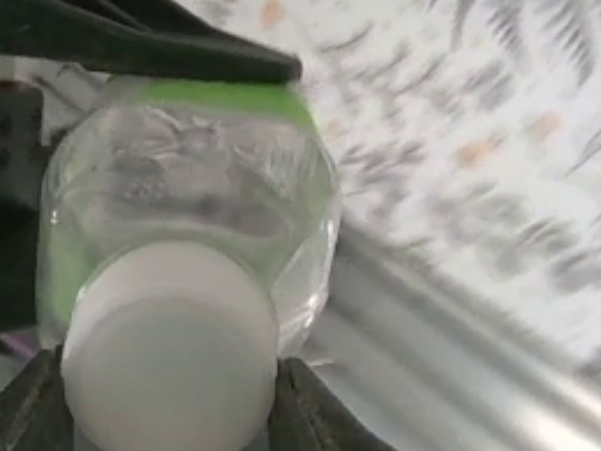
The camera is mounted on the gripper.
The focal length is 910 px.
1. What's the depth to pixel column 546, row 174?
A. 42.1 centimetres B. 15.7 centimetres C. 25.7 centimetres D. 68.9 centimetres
A.
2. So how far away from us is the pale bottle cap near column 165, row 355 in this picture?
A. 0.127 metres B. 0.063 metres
A.
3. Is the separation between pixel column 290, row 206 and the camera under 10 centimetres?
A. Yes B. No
B.
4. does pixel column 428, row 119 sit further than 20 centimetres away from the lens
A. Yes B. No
A.
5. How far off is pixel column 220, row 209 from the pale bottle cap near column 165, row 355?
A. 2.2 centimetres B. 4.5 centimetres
B.
